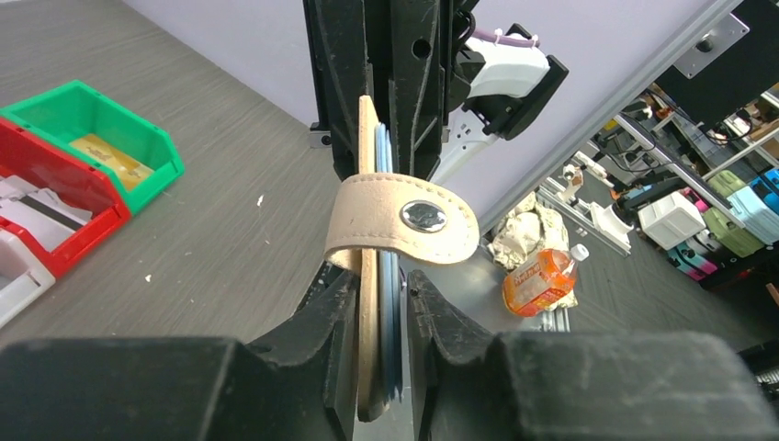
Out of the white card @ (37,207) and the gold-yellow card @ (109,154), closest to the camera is the white card.
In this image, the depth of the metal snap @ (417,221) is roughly 12.7 cm.
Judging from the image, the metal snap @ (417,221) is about 1.5 cm long.
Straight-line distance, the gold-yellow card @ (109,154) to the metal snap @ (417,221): 65.1 cm.
